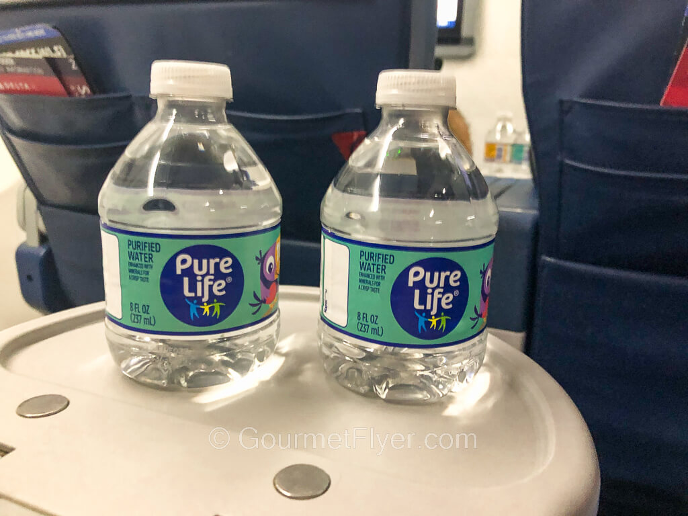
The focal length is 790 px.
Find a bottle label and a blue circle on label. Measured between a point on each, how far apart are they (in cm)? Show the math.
Bottle label: at (190, 281), depth ~ 28.7 cm
Blue circle on label: at (201, 285), depth ~ 28.8 cm
Difference across the image ~ 0.4 cm
Depth difference = 28.8 - 28.7 = 0.1 cm
Distance = sqrt(difference across the image**2 + depth difference**2) = sqrt(0.4**2 + 0.1**2) = 0.4 cm
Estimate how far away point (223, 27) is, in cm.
38.7
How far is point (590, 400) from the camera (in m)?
0.418
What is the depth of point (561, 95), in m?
0.375
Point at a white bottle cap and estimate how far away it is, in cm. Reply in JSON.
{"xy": [191, 79], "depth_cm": 28.2}
